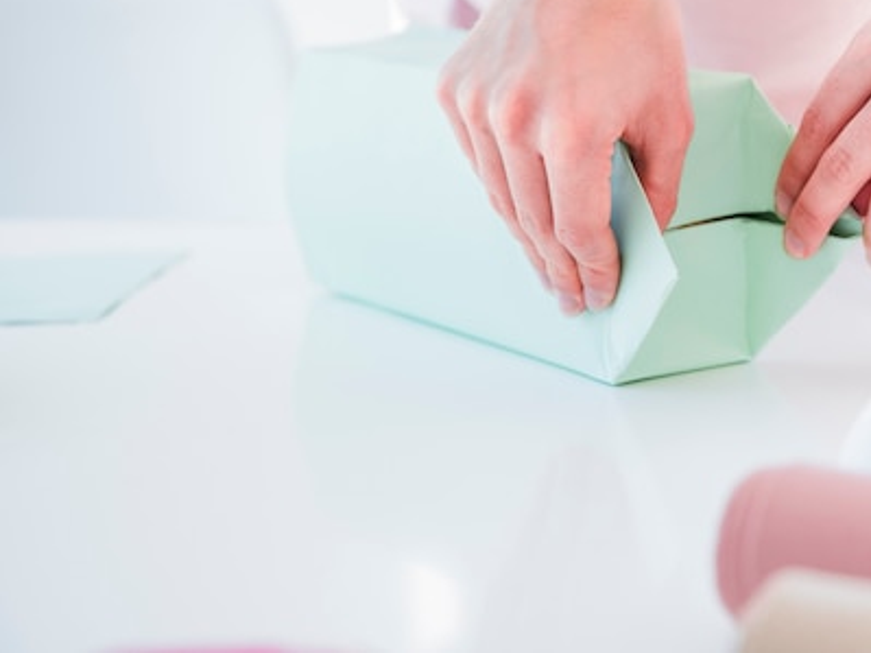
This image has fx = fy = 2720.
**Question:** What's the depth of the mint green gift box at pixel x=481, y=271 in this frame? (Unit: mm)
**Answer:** About 1227 mm

